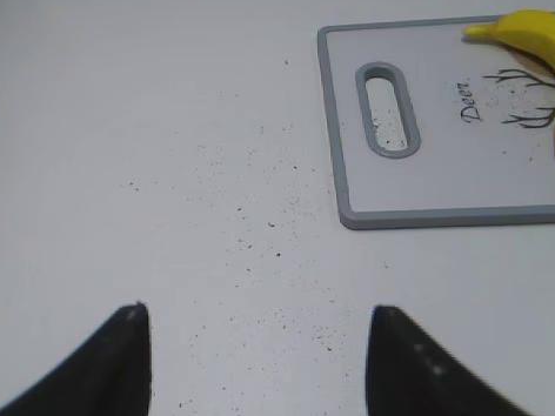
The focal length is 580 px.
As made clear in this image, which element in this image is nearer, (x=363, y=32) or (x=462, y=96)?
(x=462, y=96)

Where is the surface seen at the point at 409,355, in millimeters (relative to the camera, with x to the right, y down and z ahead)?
(22, 24, 97)

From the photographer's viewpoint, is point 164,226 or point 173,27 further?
point 173,27

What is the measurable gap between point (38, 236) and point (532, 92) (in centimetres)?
39.5

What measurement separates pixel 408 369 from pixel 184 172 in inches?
14.22

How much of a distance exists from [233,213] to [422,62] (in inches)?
8.64

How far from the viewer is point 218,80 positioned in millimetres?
505

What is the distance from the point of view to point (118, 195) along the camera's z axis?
0.428 meters

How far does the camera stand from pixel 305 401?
333 mm

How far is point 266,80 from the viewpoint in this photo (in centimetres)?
50.3

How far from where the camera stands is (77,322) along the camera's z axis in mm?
365

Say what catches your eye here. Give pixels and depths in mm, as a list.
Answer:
- board [433,182]: 420 mm

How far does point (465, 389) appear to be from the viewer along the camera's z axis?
88 millimetres

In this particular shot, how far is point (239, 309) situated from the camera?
1.209ft

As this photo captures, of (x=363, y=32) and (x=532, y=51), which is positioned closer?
(x=532, y=51)

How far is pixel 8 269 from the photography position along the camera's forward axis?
390 mm

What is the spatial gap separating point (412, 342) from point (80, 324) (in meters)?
0.305

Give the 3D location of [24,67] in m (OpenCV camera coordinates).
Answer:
(-0.235, -0.130, 0.525)
